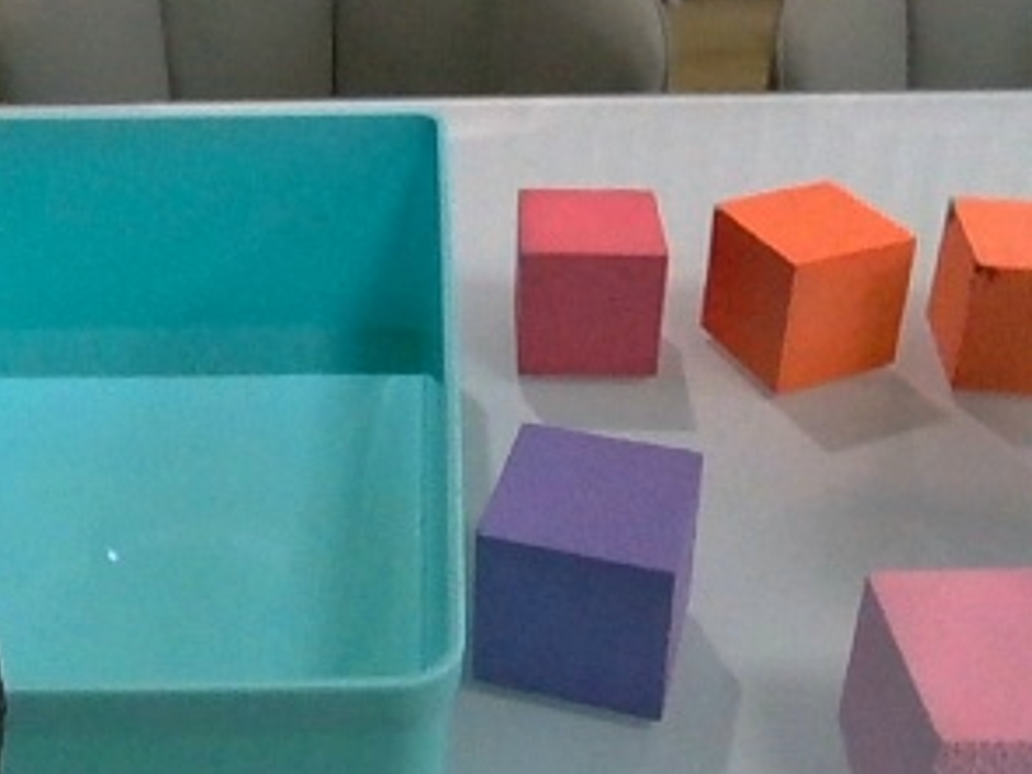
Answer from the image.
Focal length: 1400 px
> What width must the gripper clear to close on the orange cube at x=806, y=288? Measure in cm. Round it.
~8cm
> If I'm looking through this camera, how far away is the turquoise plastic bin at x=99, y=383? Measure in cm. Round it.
~58cm
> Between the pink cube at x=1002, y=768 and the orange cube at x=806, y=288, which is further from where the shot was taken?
The orange cube
